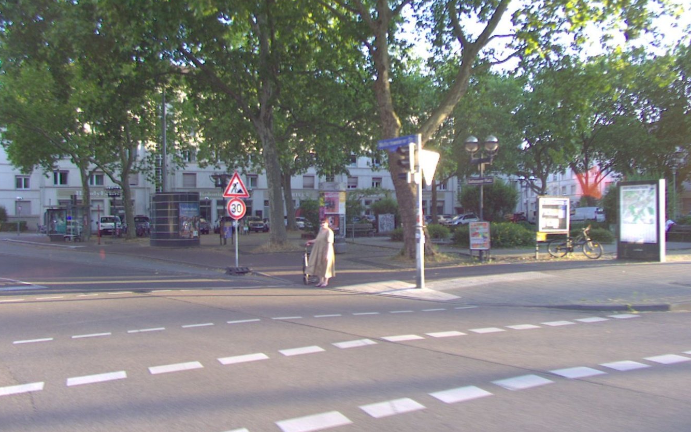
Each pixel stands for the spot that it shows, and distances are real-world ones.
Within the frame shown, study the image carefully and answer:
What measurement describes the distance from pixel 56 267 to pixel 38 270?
1.10 m

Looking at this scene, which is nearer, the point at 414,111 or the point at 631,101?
the point at 414,111

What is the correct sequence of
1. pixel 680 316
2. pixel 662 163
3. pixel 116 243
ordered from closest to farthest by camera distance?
pixel 680 316
pixel 116 243
pixel 662 163

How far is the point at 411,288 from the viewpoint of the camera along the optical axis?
11.6 metres

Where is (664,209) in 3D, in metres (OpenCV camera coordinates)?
(9.34, -0.19, 15.37)

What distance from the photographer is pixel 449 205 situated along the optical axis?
77.9 metres

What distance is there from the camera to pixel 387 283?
12.5 metres

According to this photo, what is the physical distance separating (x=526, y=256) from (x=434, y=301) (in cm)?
859

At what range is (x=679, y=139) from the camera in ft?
167

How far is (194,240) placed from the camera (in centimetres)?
2584

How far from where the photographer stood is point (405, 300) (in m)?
10.4

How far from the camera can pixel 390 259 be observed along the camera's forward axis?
17.7 metres

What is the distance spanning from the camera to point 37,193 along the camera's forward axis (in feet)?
204

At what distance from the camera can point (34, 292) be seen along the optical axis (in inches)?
443

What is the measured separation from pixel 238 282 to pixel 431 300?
18.5ft

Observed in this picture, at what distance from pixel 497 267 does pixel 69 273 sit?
1355cm

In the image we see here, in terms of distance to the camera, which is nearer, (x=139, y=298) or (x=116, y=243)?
(x=139, y=298)

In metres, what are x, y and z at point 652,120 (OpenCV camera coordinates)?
(33.14, -10.06, 56.46)

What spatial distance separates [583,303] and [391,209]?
2464cm

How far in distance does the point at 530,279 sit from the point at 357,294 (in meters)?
4.14

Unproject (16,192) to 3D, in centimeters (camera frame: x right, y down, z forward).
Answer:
(-3953, -267, 6115)

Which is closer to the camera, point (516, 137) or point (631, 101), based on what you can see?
point (516, 137)

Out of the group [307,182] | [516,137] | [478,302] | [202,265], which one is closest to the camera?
[478,302]
